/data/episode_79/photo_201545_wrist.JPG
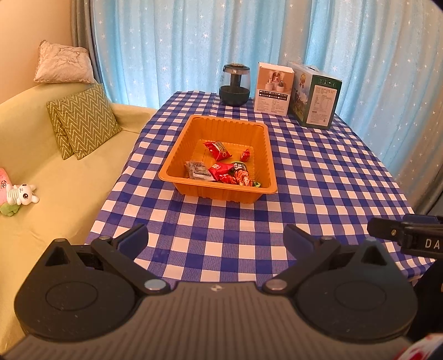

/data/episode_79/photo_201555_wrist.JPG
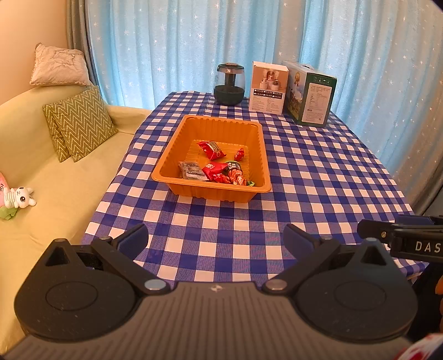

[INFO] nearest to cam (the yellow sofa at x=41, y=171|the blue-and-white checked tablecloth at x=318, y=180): The blue-and-white checked tablecloth.
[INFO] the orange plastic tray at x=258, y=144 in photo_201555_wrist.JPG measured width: 8.6in.
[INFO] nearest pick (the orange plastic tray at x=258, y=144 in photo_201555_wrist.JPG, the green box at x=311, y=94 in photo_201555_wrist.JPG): The orange plastic tray.
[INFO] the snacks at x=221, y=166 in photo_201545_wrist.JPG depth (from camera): 17.8in.
